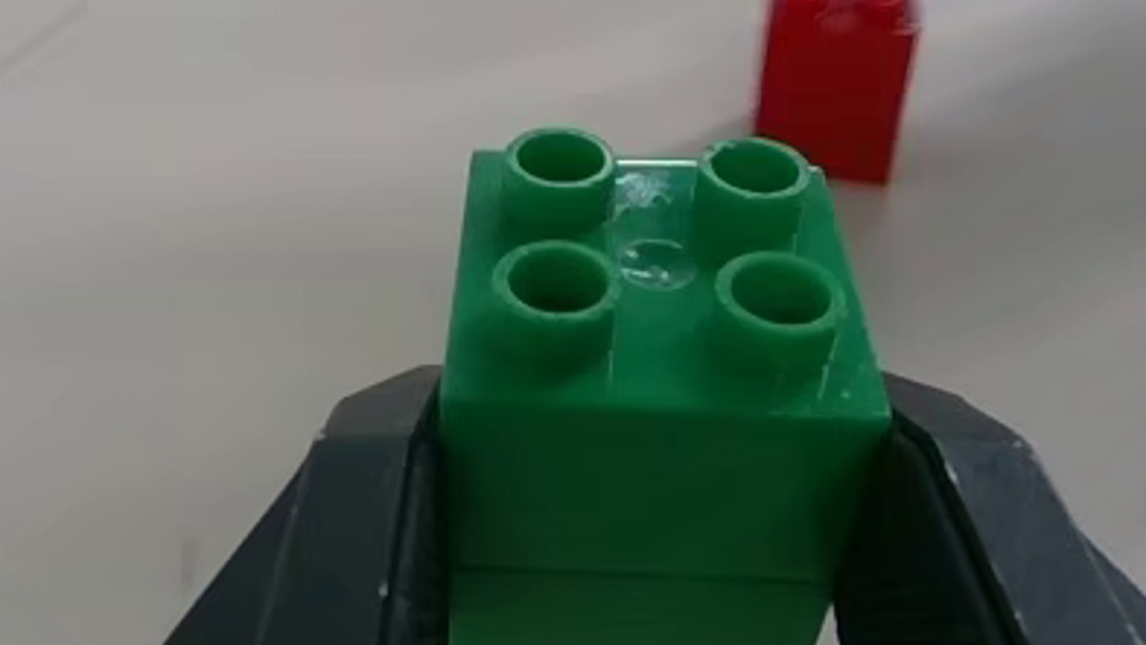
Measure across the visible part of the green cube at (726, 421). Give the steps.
True span ≈ 3.1 cm
Endpoints: (440, 407), (886, 429)
Span in pixels = sqrt((886 - 440)^2 + (429 - 407)^2) = 447 px
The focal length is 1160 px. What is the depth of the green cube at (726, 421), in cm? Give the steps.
Distance from the camera = focal length * true span / span in pixels = 1160 * 3.1 / 447 = 8.0 cm
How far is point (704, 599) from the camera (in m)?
0.091
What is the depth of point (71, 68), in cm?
30.5
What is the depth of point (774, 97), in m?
0.261
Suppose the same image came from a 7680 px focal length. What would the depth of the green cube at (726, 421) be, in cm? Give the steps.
Distance from the camera = focal length * true span / span in pixels = 7680 * 3.1 / 447 = 53.3 cm
